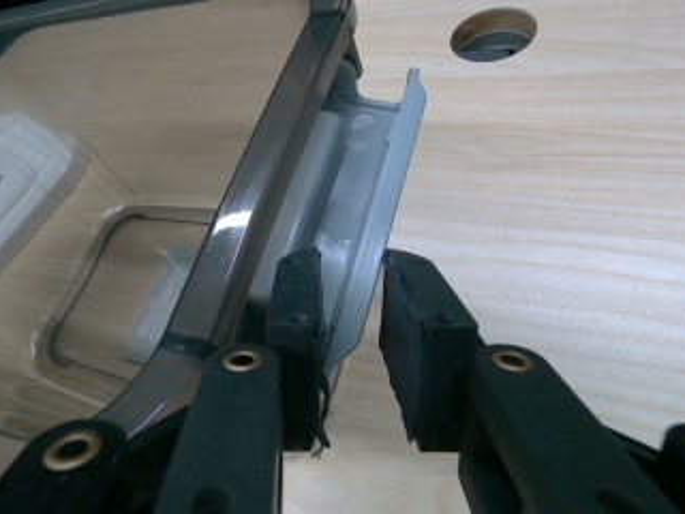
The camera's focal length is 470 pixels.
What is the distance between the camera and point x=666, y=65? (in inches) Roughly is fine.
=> 10 in.
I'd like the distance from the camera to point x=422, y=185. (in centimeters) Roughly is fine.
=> 25 cm.
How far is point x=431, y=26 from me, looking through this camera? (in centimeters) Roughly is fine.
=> 31 cm.
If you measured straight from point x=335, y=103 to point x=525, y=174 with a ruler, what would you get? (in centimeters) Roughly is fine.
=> 12 cm.
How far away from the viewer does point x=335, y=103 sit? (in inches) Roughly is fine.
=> 7 in.
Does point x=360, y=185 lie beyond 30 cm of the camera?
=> Nope.
